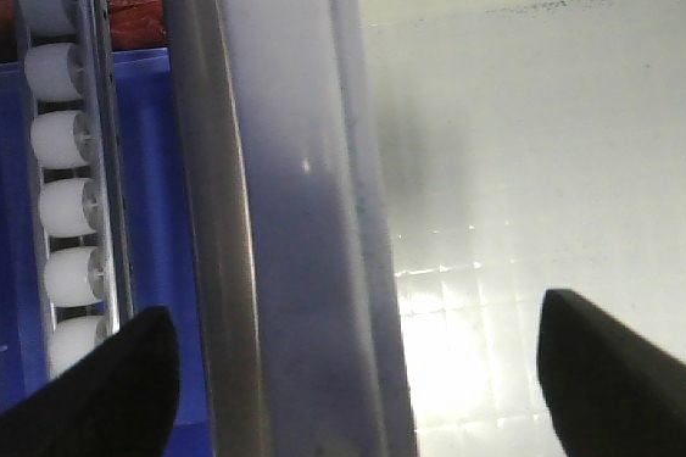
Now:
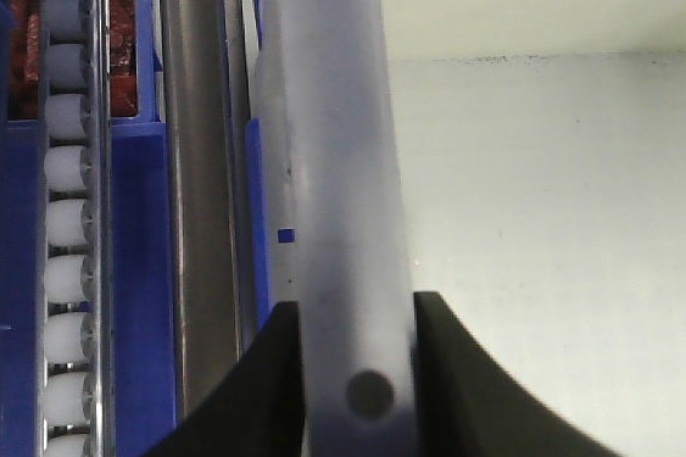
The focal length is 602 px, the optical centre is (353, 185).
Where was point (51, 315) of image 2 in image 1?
[61, 318]
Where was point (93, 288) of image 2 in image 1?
[106, 284]
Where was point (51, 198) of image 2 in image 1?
[48, 176]
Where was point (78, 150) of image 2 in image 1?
[71, 115]
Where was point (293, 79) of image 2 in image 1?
moved
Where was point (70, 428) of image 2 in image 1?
hidden
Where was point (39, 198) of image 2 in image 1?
[28, 181]
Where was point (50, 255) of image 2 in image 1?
[53, 246]
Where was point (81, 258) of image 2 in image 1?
[87, 251]
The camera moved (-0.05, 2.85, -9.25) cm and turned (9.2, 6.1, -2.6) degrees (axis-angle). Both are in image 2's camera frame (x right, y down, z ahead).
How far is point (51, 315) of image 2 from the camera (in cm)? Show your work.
Same point in image 1: (61, 318)
Lens distortion: small
With the camera's turn undone = (61, 318) rotated by (-9.2, -6.1, 2.6) degrees = (-50, 419)
Disparity in y = 419 - 315 = 104 px
Pixels from centre = 419 - 185 = 234 px
Depth = (focal length * move down - pixels from centre * move ahead) / disparity = (602 * 2.85 - 234 * (-9.25)) / 104 = (1715.7 - (-2164.5)) / 104 = 3880.2 / 104 = 37.3 cm
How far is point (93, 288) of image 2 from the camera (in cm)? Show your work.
Same point in image 1: (106, 284)
Lens distortion: small
With the camera's turn undone = (106, 284) rotated by (-9.2, -6.1, 2.6) degrees = (8, 381)
Disparity in y = 381 - 288 = 93 px
Pixels from centre = 381 - 185 = 196 px
Depth = (focal length * move down - pixels from centre * move ahead) / disparity = (602 * 2.85 - 196 * (-9.25)) / 93 = (1715.7 - (-1813)) / 93 = 3528.7 / 93 = 37.9 cm
